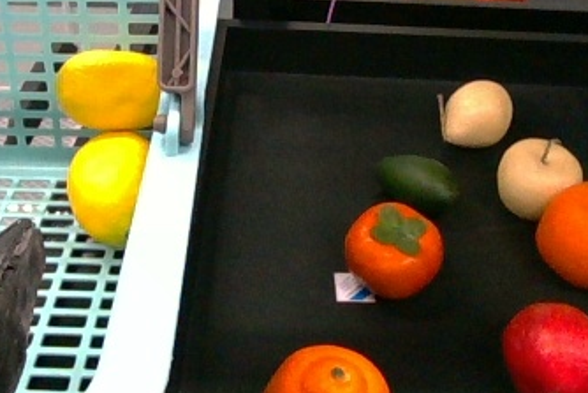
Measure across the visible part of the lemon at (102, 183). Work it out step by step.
Physical size ~ 6.5 cm
Edges: (90, 235), (115, 133)
Apparent size = sqrt((115 - 90)**2 + (235 - 133)**2) = 105 px
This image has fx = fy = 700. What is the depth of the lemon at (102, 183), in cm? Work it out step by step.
Depth = focal length * physical size / apparent size = 700 * 6.5 / 105 = 43.3 cm
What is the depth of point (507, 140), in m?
0.850
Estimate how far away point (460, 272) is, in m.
0.658
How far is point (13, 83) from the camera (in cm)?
49.6
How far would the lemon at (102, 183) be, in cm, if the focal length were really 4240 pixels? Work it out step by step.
Depth = focal length * physical size / apparent size = 4240 * 6.5 / 105 = 262.5 cm
